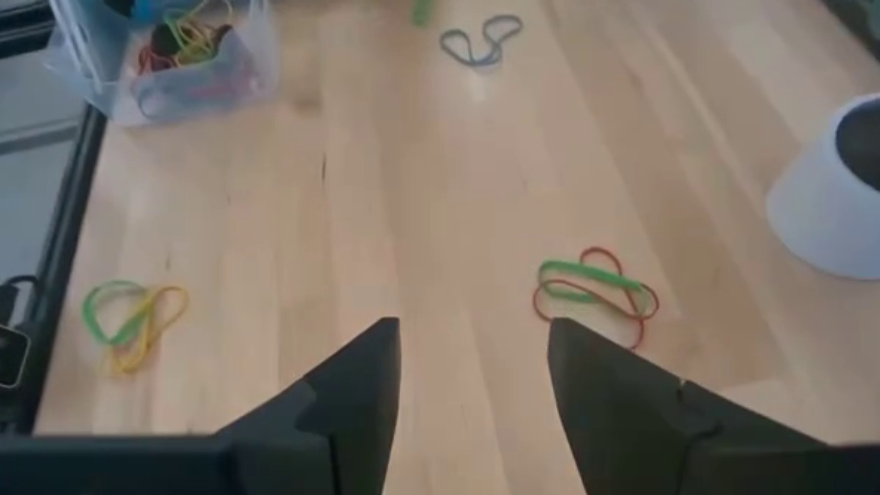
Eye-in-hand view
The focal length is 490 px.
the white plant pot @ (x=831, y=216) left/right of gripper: Right.
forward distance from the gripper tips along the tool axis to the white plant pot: 7.6 in.
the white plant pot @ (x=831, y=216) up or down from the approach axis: Down.
